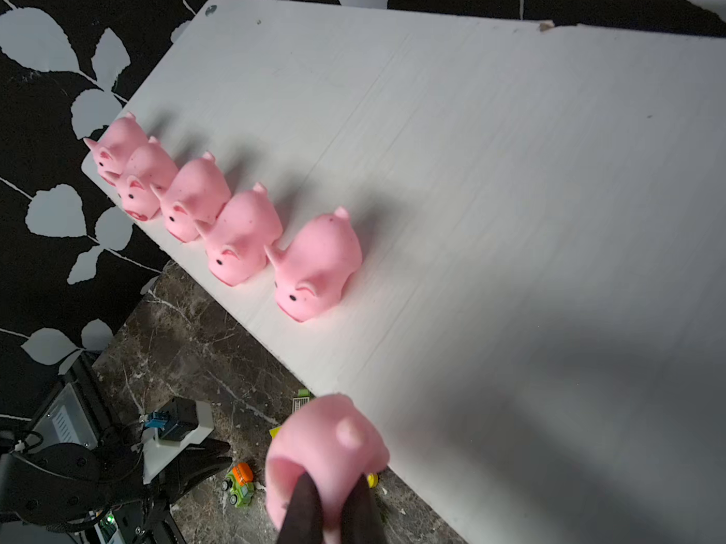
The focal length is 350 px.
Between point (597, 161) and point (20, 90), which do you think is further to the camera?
point (20, 90)

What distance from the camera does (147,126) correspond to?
279mm

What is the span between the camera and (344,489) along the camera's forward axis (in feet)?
0.257

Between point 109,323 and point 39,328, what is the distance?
126mm

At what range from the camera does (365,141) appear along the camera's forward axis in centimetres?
19.2

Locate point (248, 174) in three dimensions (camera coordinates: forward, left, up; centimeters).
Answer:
(21.4, 7.3, 5.7)

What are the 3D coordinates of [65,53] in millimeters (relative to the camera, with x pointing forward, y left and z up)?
(512, 468, 322)

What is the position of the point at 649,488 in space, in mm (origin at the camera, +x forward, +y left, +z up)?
(106, -81, -57)

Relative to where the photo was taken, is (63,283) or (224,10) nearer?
(224,10)

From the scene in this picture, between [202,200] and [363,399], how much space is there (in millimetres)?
136

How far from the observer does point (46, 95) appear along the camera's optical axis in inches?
20.16

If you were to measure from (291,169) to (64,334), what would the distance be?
2.516ft

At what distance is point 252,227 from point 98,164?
0.168m

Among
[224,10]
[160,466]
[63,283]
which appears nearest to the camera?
[224,10]

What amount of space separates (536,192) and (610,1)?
0.326 metres

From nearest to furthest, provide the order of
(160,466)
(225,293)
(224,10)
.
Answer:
(225,293), (224,10), (160,466)

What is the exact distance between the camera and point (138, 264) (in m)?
0.728

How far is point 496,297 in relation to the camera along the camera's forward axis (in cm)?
13.9

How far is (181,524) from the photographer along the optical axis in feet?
1.613

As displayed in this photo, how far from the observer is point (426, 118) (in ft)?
0.607

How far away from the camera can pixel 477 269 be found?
14.6 centimetres

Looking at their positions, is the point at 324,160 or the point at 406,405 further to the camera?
the point at 324,160

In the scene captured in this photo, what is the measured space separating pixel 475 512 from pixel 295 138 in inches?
7.61
